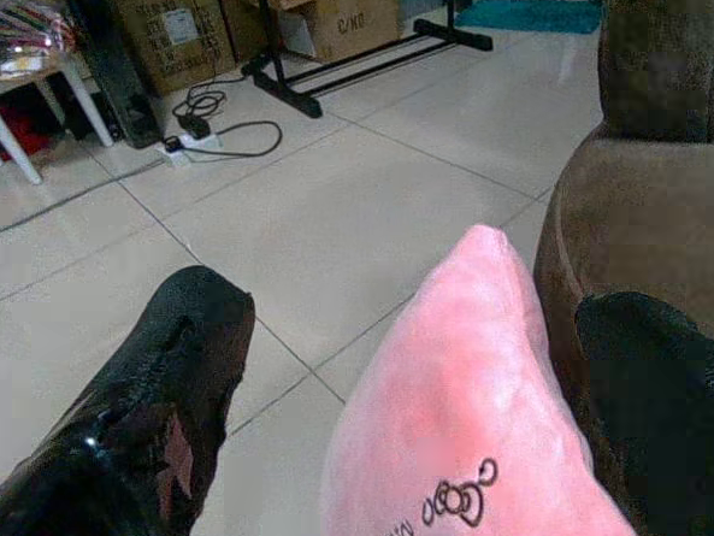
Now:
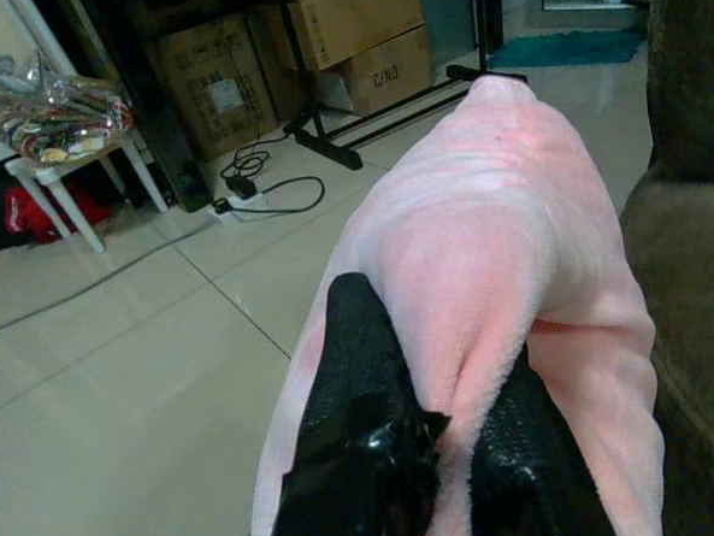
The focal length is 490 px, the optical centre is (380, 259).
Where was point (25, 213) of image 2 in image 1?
out of view
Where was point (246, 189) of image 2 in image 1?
[199, 129]
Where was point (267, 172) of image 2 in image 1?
[223, 113]
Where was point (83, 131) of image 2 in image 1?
[17, 48]
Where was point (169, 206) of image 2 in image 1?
[114, 141]
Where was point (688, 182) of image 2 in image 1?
[626, 139]
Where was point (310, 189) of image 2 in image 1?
[266, 134]
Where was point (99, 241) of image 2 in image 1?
[35, 172]
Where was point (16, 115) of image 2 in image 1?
out of view
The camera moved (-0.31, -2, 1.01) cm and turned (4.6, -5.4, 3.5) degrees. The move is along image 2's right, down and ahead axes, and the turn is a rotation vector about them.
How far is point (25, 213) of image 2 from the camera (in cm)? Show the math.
Match in image 1: out of view, so can't triangulate
Estimated depth: about 131.7 cm
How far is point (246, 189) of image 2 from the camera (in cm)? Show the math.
Match in image 1: (199, 129)
Lens distortion: small
With the camera's turn undone = (199, 129) rotated by (-4.6, 5.4, -3.5) degrees = (246, 183)
Shift in y = 183 - 189 = -6 px, too small to triangulate
Estimated depth: about 121.7 cm
